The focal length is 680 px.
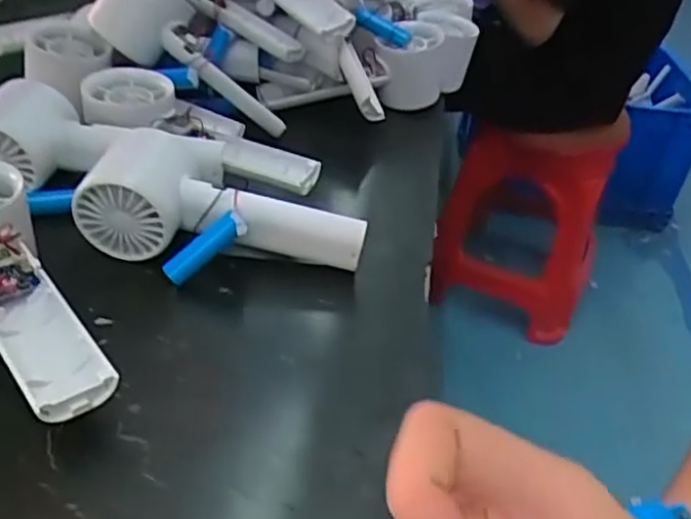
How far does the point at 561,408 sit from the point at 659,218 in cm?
60.4

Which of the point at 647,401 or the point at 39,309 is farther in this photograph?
the point at 647,401

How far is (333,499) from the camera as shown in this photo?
10.89 inches

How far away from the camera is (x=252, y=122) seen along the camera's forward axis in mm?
505

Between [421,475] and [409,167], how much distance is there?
40.8 centimetres

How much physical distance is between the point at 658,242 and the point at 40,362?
2.005 meters

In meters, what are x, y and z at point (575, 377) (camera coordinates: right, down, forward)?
(0.666, 0.341, 1.966)

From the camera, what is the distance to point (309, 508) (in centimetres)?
27.2

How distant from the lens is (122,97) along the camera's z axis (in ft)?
1.453

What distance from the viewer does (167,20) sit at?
1.554 ft

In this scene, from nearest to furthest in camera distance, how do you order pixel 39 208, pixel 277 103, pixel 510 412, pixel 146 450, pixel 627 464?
pixel 146 450 < pixel 39 208 < pixel 277 103 < pixel 510 412 < pixel 627 464

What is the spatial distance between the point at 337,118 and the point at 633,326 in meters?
1.732

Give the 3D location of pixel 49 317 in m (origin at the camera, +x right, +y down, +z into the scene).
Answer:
(-0.135, 0.026, 0.310)

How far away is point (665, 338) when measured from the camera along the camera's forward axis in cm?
208.1

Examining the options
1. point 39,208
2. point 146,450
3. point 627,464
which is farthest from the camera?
point 627,464

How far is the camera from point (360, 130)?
1.875 feet

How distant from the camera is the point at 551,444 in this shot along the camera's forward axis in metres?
1.969

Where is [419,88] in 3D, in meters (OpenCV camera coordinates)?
(0.065, -0.152, 0.602)

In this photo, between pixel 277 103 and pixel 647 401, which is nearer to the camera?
pixel 277 103

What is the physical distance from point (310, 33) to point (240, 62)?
6.3 cm

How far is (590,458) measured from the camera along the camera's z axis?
6.710ft

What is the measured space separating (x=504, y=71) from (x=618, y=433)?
4.717ft

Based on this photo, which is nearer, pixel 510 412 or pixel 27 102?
pixel 27 102
